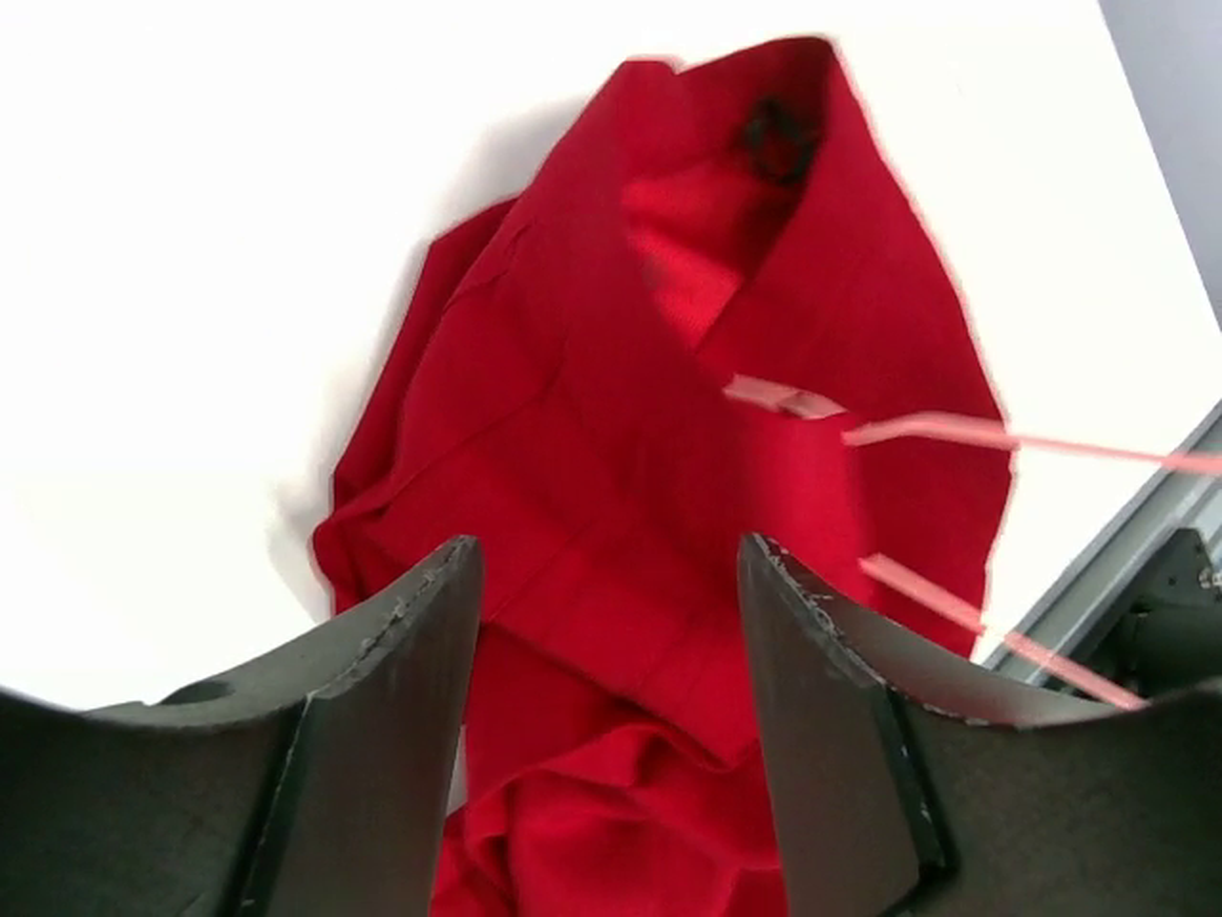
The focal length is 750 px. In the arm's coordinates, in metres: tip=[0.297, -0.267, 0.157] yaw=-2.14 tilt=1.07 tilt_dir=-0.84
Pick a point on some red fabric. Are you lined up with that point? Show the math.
Red fabric: at (548, 419)
Where the gripper would land if lowered vertically: (437, 555)
Error right in the image ≈ 0.024 m
Error up in the image ≈ 0.045 m
Image right, in the arm's axes = (cos(yaw), sin(yaw)) = (cos(-2.14), sin(-2.14)) = (-0.539, -0.842)
Image up, in the arm's axes = (-sin(yaw), cos(yaw)) = (0.842, -0.539)
Move = error right * image right + error up * image up = 0.024 * (-0.539, -0.842) + 0.045 * (0.842, -0.539) = (0.025, -0.044) m
Goal = tip + move = (0.297, -0.267) + (0.025, -0.044) = (0.322, -0.311) m
Length of the move = sqrt(0.025^2 + (-0.044)^2) = 0.051 m
Lined up (within 0.02 m)? 0.051 >= 0.02, so no
